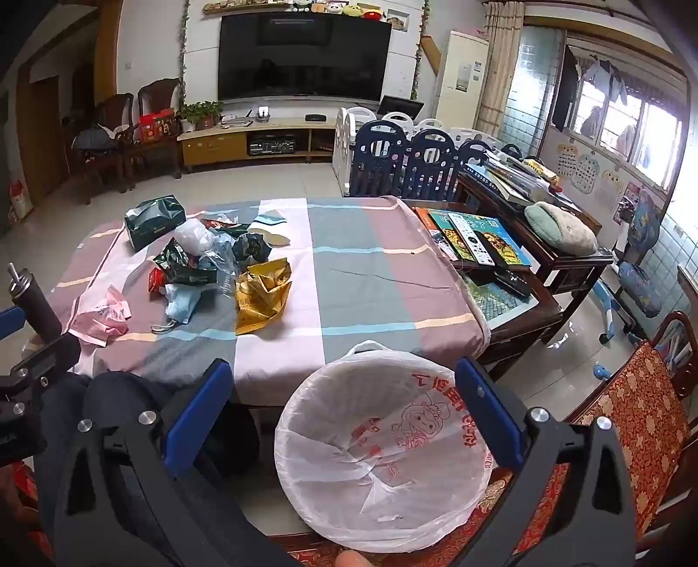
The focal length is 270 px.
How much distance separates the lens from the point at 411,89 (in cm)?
232.0

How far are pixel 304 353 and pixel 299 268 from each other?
7.43 inches

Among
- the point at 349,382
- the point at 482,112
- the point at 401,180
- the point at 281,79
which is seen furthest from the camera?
the point at 482,112

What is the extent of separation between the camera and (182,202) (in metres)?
1.678

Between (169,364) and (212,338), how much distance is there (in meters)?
0.083

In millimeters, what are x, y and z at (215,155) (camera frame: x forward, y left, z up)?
(2014, 1169, 1142)

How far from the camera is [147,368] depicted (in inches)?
12.03

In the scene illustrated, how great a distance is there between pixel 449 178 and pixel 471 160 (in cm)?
22.7

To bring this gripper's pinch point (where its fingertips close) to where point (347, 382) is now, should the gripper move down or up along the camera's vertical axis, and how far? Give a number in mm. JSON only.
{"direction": "down", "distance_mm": 106}

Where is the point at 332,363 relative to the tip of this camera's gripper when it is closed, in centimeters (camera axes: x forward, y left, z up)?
(22.1, 1.9, -7.2)

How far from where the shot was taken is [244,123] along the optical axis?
200.8cm

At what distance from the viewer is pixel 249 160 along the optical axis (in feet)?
7.394

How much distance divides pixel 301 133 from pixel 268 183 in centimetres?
65.4

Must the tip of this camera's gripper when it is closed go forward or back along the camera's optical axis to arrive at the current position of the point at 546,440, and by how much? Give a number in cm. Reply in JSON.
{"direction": "back", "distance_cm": 8.0}

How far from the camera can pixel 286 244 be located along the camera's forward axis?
56.2 centimetres

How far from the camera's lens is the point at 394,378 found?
0.383 m

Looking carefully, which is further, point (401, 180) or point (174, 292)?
point (401, 180)

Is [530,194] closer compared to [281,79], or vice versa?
[530,194]

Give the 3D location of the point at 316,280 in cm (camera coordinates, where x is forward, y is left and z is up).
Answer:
(49.0, 5.5, 0.4)

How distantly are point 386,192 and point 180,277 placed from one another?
1.647m

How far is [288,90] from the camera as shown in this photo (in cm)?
208.5

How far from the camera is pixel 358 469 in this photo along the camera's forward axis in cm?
40.4

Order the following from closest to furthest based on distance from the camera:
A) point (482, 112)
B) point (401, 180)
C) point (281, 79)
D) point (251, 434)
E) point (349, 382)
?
point (349, 382)
point (251, 434)
point (401, 180)
point (281, 79)
point (482, 112)

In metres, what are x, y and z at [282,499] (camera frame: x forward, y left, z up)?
(0.527, 0.169, -0.574)

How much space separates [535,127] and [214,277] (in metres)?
3.030

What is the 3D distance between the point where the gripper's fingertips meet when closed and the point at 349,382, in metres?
0.263

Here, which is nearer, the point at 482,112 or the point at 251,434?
the point at 251,434
